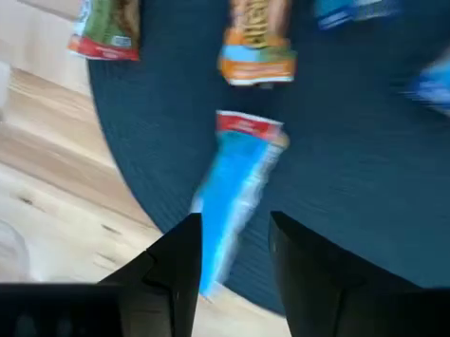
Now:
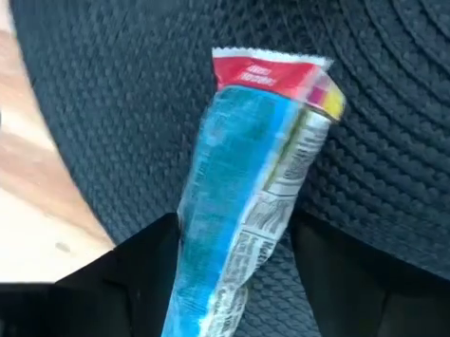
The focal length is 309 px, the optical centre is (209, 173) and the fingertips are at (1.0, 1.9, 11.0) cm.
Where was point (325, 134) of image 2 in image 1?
[279, 155]
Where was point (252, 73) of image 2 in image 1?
[241, 124]
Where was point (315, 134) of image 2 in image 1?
[275, 155]
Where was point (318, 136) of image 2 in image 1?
[276, 156]
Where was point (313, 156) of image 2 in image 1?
[274, 165]
